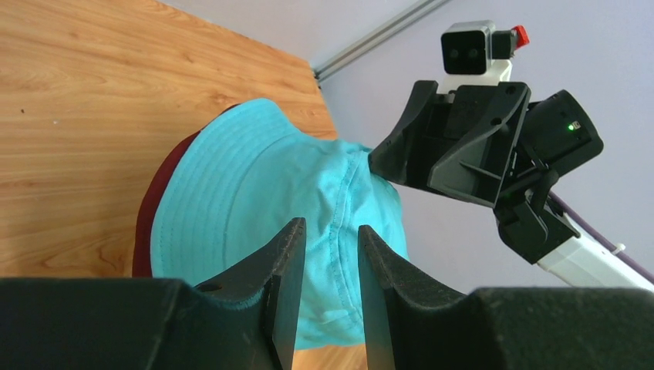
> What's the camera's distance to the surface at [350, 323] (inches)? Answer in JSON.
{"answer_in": 8.6}
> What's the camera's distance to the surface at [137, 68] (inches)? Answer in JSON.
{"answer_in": 15.9}
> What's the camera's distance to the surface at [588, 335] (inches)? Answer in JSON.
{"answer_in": 1.3}
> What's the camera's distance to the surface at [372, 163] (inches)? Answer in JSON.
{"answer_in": 9.7}
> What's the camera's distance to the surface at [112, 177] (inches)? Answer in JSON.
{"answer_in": 13.0}
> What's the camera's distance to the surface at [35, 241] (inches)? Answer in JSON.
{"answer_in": 10.3}
